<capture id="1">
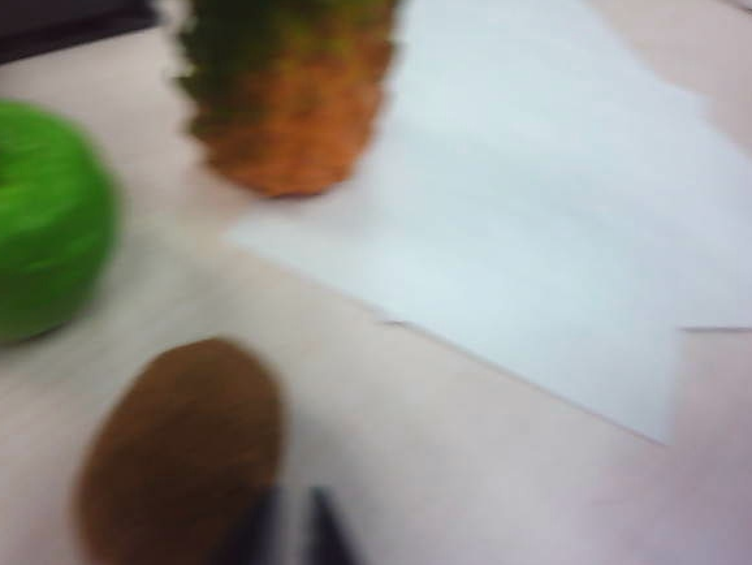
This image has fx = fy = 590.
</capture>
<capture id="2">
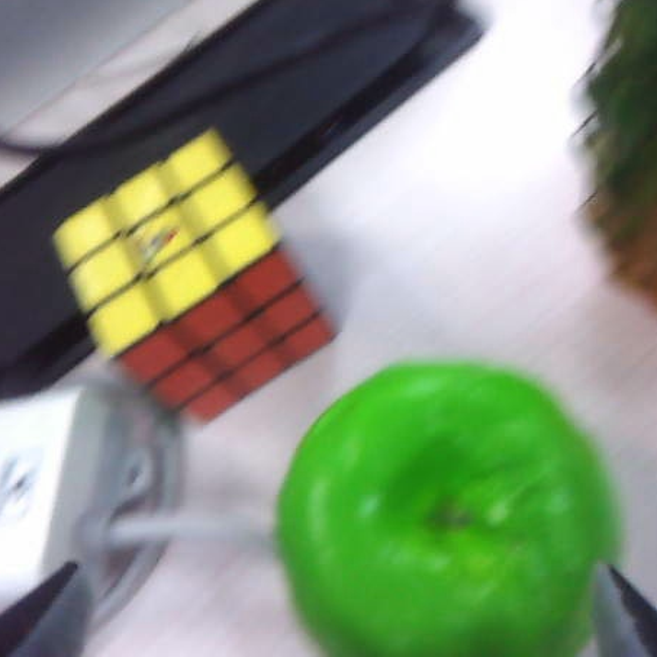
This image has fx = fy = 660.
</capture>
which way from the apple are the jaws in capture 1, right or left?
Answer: right
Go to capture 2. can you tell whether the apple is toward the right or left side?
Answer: right
